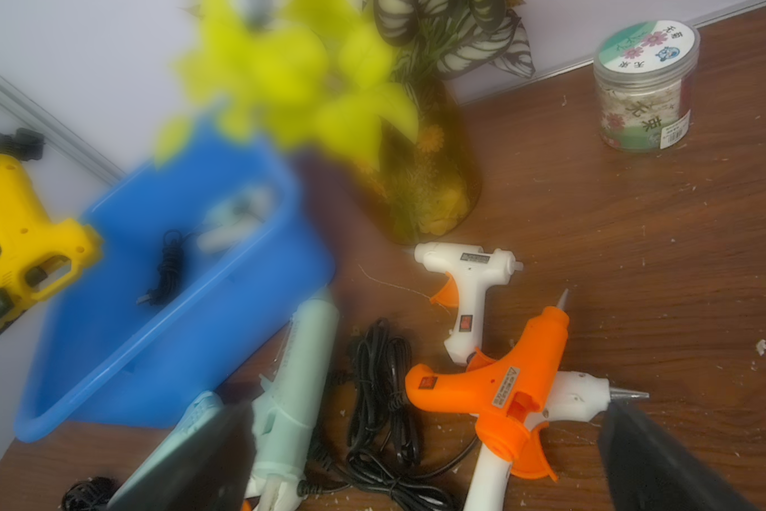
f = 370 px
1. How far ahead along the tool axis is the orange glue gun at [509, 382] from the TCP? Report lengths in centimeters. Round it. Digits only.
12
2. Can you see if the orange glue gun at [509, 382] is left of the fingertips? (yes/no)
No.
